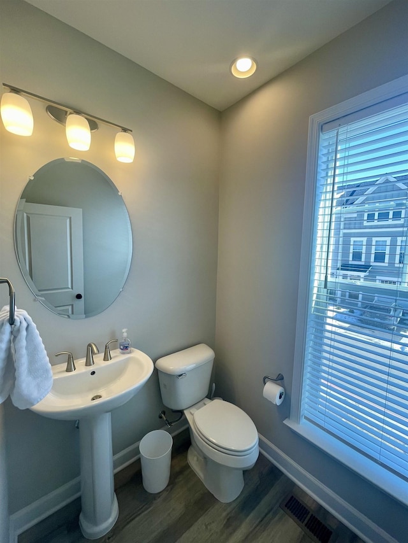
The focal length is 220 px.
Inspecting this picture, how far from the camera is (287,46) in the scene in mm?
1214

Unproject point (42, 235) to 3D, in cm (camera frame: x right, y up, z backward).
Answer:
(-82, 19, -114)

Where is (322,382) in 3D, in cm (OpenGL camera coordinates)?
(70, -66, -132)

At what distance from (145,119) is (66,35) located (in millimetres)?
487

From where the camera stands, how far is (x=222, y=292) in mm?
1907

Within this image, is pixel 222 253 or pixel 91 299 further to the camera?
pixel 222 253

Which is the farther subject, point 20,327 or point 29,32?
point 29,32

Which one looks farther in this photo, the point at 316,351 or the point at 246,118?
the point at 246,118

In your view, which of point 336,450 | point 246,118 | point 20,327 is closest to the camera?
point 20,327

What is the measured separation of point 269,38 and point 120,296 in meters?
1.66

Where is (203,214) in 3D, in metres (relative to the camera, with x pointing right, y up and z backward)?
(0.00, 0.45, -1.78)

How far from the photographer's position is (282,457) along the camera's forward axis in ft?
4.99

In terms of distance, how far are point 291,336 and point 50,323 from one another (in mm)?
1400

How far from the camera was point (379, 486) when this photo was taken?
106 cm

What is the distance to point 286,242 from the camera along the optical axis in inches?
56.2

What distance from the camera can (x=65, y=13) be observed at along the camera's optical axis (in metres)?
1.06

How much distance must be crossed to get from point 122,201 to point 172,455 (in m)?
1.83

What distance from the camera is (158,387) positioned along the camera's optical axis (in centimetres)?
166

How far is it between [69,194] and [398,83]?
1.66 m

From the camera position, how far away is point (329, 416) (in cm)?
130

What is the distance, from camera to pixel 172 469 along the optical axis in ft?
5.01

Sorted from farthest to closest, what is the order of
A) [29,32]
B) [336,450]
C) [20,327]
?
[336,450] > [29,32] > [20,327]

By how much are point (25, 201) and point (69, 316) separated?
62 centimetres
